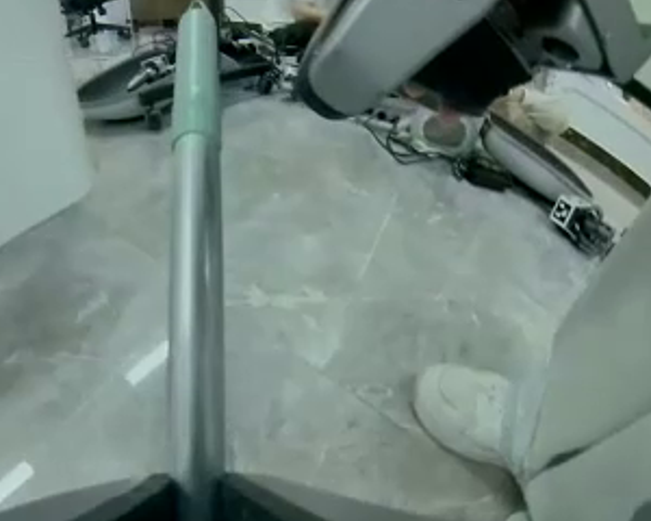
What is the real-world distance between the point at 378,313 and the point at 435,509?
0.243 meters

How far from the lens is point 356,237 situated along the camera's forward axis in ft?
1.874

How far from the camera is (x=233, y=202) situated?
56.9 centimetres

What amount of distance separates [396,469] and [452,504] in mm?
72

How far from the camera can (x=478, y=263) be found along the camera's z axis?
0.615 m

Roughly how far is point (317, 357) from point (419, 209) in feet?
1.424

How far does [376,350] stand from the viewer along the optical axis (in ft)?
1.333

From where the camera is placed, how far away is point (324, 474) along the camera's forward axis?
0.913ft

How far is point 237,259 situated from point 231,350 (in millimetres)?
155

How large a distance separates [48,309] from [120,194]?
0.284 m

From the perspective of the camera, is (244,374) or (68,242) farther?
(68,242)

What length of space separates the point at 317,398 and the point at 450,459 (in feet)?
0.526

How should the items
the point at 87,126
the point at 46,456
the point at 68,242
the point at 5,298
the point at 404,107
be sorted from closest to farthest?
the point at 46,456
the point at 5,298
the point at 68,242
the point at 87,126
the point at 404,107

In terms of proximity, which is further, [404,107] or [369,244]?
[404,107]

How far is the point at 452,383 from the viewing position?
361mm

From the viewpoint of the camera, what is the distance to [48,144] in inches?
15.76

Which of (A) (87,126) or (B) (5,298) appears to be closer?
(B) (5,298)

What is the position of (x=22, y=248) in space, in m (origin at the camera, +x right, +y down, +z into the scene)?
(-0.456, -0.041, 0.367)

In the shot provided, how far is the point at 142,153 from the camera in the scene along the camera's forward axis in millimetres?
655

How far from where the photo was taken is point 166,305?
1.203 ft

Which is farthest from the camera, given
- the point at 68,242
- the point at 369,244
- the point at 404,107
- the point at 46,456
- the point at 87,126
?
the point at 404,107

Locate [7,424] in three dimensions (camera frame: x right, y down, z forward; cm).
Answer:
(-30.6, 15.9, 19.3)

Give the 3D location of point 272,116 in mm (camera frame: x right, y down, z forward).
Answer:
(-133, -424, 951)
